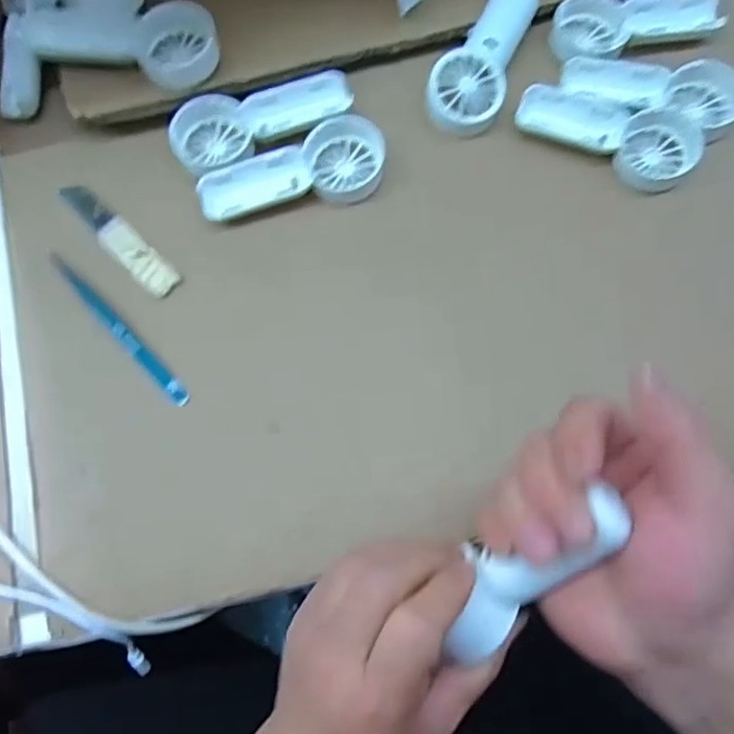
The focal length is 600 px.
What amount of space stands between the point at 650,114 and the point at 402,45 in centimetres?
16.3

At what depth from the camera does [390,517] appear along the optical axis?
418mm

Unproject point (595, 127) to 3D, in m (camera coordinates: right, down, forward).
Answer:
(0.144, -0.147, 0.396)

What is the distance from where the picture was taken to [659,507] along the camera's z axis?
222mm

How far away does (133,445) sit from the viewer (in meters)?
0.343

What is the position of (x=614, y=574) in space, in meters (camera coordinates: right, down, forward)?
(0.100, 0.086, 0.233)

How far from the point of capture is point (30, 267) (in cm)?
36.8

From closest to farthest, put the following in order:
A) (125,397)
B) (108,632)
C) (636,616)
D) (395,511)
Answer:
(636,616), (108,632), (125,397), (395,511)

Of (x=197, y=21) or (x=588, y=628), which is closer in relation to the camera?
(x=588, y=628)

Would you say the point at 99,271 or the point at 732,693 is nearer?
the point at 732,693

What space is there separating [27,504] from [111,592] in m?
0.066

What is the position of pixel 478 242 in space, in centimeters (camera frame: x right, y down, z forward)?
(7.8, -8.3, 42.9)

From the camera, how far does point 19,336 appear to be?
0.357 metres

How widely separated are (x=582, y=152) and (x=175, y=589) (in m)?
0.371

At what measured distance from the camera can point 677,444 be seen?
0.214 m

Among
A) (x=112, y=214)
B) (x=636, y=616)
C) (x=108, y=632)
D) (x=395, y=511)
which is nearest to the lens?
(x=636, y=616)

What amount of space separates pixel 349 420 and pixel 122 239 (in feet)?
0.603

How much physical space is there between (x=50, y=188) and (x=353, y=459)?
0.258 m

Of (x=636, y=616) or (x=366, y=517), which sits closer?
(x=636, y=616)

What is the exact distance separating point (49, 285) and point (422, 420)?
254mm

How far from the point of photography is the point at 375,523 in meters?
0.414

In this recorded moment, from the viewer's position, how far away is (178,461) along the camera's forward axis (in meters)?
0.357

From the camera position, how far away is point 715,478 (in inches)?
8.23
